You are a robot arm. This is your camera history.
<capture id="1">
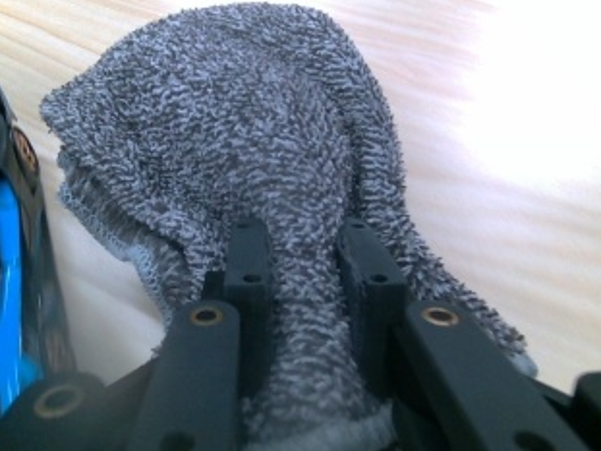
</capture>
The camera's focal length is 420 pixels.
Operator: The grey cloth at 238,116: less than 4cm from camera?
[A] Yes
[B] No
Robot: [B]
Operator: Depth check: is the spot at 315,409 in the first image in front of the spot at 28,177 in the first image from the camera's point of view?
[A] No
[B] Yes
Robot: [B]
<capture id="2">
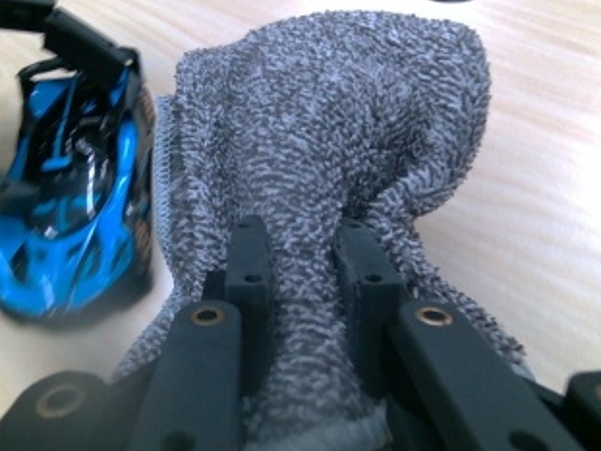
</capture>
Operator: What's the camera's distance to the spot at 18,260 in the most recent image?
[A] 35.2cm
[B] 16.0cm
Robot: [B]
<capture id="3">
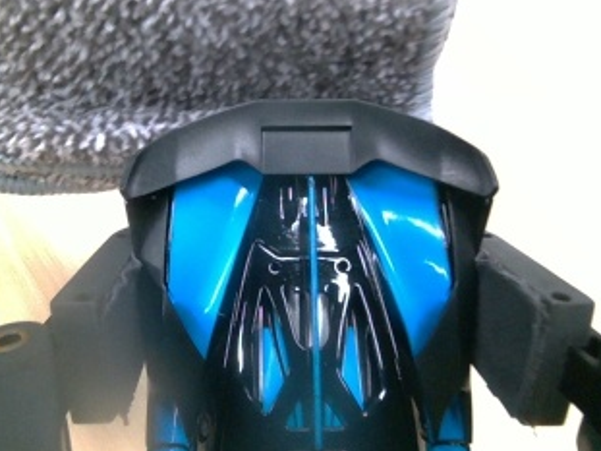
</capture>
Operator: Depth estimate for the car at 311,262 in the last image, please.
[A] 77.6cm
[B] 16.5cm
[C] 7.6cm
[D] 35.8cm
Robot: [C]
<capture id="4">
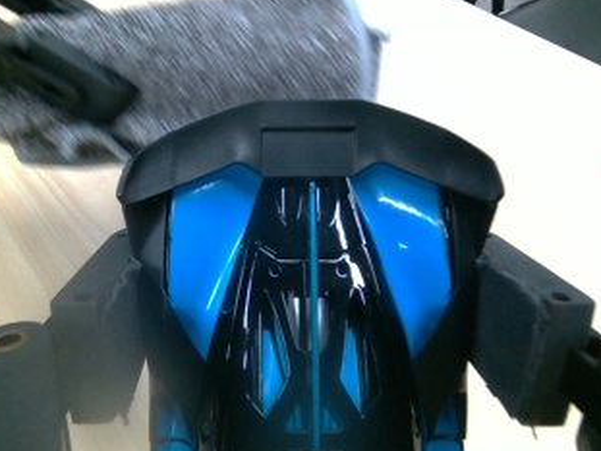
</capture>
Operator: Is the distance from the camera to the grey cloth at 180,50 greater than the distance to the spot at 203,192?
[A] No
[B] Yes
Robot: [B]
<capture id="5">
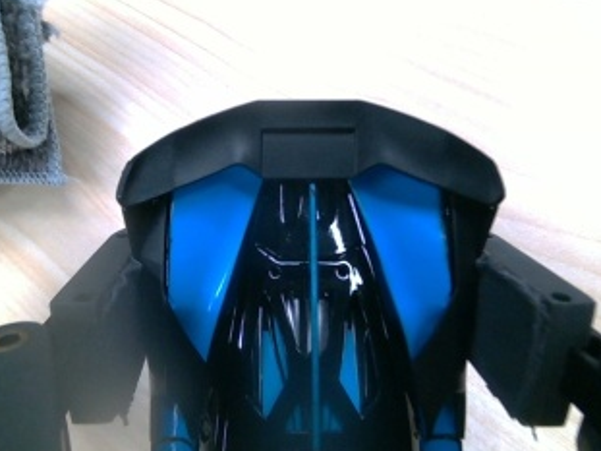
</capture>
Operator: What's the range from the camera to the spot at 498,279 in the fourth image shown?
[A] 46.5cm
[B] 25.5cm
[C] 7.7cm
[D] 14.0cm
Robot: [C]
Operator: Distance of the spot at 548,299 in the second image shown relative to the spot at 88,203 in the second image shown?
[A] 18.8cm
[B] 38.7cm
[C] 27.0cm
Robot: [A]
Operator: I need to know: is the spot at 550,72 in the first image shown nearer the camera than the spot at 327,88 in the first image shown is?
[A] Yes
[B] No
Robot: [B]
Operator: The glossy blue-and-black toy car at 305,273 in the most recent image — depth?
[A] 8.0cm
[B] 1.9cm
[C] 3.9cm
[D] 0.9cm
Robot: [A]
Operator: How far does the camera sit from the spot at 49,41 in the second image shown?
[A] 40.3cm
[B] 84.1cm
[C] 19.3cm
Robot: [C]
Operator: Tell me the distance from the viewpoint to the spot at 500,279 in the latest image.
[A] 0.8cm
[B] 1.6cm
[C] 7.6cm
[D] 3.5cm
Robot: [C]
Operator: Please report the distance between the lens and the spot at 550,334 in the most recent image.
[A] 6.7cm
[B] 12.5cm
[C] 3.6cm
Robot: [A]
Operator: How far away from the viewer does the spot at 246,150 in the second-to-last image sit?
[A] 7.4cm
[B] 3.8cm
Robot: [A]
